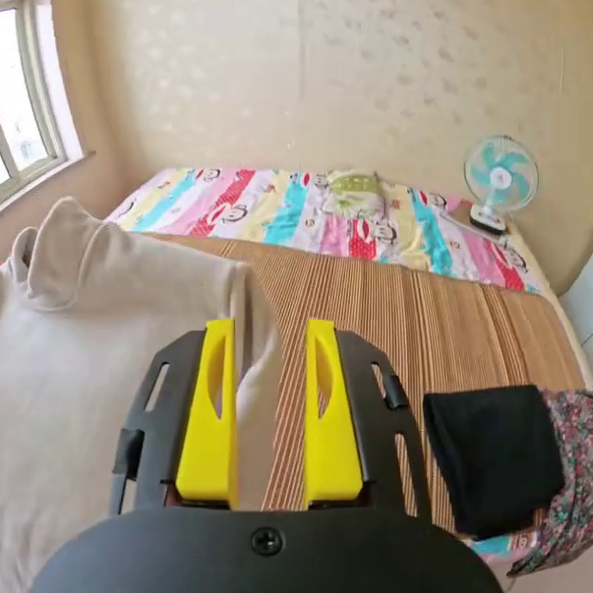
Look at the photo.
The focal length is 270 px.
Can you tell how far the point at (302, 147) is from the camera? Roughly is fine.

1.50 m

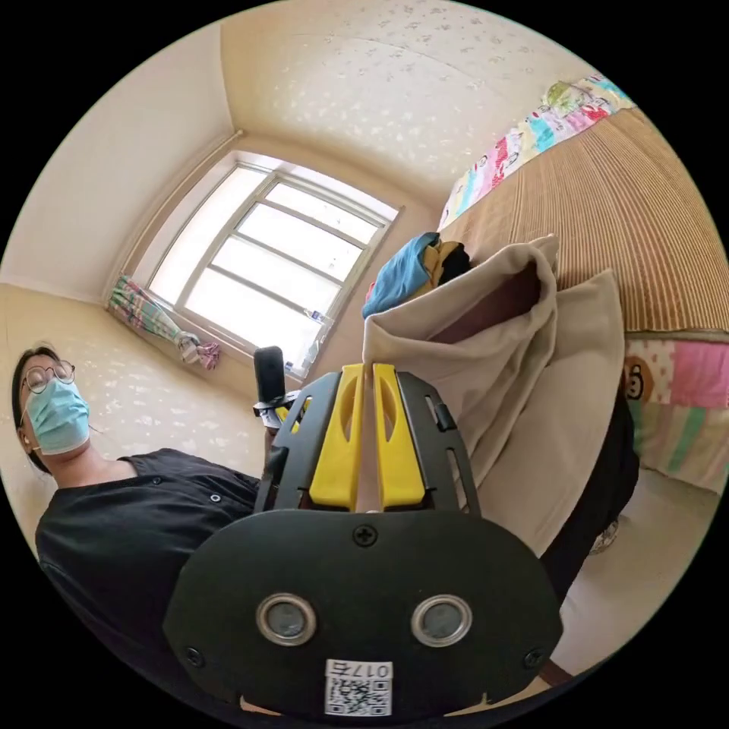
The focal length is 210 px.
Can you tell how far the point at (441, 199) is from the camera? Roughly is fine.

1.56 m

